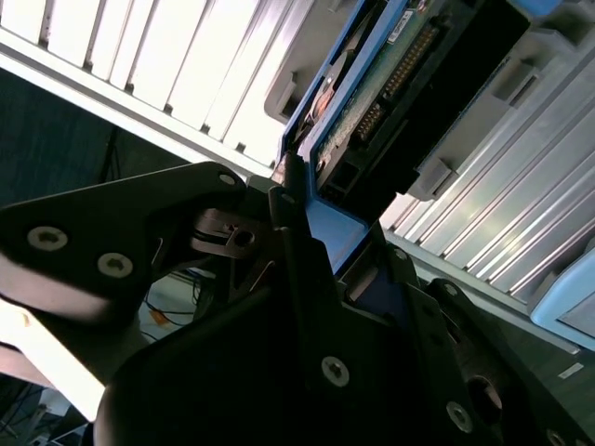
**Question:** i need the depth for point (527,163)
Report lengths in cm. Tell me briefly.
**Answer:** 38.7cm, roughly.

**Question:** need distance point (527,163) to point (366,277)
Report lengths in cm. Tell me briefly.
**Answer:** Just about 34.8cm.

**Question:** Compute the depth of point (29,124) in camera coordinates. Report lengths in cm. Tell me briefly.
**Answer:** About 118.7cm.

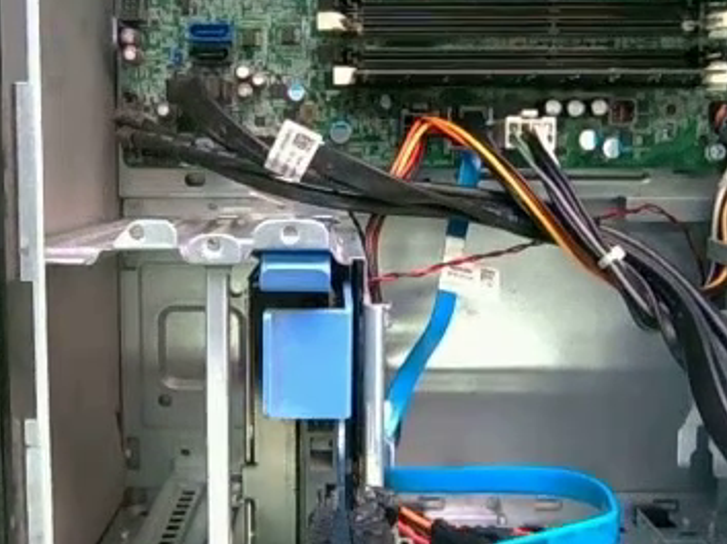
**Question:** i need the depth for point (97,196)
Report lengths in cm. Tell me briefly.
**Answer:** 29.8cm, roughly.

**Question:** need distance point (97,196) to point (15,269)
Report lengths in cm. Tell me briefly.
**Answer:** Just about 12.7cm.

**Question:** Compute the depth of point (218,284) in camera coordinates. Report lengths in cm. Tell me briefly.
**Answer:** About 19.2cm.

